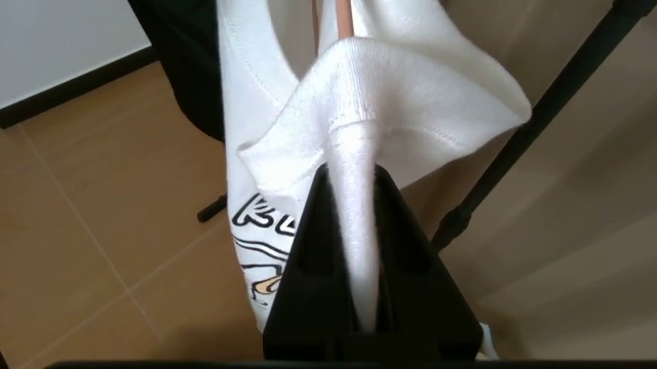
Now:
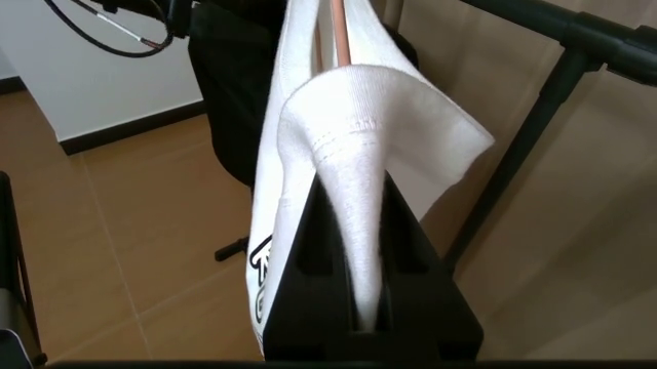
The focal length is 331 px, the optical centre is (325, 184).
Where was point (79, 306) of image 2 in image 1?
[63, 290]
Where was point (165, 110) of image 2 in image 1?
[110, 62]
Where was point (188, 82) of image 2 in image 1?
[128, 23]
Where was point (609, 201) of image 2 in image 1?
[629, 125]
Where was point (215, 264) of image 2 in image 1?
[199, 226]
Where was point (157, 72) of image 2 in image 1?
[89, 16]
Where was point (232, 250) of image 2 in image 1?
[214, 209]
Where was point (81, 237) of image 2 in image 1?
[46, 217]
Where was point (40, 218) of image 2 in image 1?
out of view
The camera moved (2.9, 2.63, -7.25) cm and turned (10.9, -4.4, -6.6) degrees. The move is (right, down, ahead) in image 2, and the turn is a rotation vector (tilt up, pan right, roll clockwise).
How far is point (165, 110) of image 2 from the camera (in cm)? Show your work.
In image 1: (110, 62)
Lens distortion: small
Corrected for the turn = (110, 62) rotated by (-10.9, 4.4, 6.6) degrees = (165, 113)
Disparity in y = 113 - 110 = 3 px, too small to triangulate
Depth ≈ 166.8 cm
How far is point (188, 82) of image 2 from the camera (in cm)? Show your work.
In image 1: (128, 23)
Lens distortion: small
Corrected for the turn = (128, 23) rotated by (-10.9, 4.4, 6.6) degrees = (188, 82)
Disparity in x = 188 - 188 = 0 px, too small to triangulate
Depth ≈ 163.2 cm
